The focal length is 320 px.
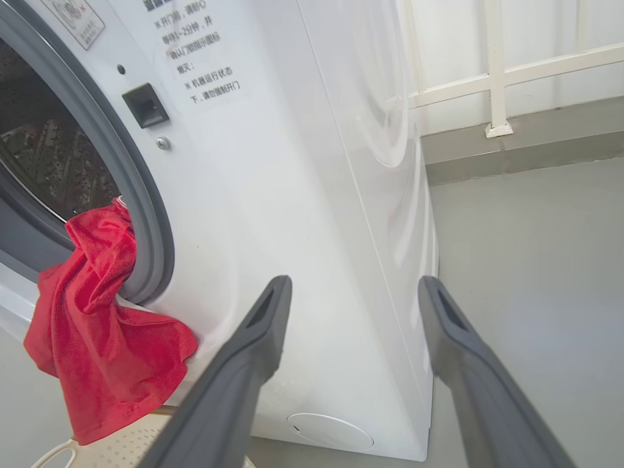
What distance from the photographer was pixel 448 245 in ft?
2.022

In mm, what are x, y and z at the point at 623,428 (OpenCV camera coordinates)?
(329, 209, 293)

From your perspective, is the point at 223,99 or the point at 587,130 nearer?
the point at 223,99

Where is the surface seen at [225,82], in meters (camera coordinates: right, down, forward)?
(-0.036, -0.064, 0.137)

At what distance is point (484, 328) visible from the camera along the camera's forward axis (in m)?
0.450

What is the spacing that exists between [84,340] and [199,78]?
0.885ft

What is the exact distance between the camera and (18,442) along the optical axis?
0.618 metres

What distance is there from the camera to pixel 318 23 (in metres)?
0.166

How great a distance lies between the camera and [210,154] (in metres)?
0.163

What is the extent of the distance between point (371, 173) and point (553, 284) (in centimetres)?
41.8

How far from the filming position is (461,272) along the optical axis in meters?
0.549

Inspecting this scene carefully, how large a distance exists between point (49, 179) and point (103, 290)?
23.2cm

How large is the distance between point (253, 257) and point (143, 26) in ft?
0.407

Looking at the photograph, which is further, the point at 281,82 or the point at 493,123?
the point at 493,123

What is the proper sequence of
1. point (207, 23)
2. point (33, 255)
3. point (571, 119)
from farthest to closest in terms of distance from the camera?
point (571, 119)
point (33, 255)
point (207, 23)

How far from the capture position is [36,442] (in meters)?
0.603

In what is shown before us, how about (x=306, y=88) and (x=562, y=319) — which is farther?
(x=562, y=319)

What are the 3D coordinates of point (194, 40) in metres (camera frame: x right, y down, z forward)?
(-0.047, -0.078, 0.130)

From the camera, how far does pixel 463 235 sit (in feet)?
2.040

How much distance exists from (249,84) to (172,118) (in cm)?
6.5

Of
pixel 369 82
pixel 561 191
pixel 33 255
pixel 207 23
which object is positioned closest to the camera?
pixel 207 23

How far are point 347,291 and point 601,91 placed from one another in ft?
3.076

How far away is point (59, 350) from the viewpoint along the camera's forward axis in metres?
0.306
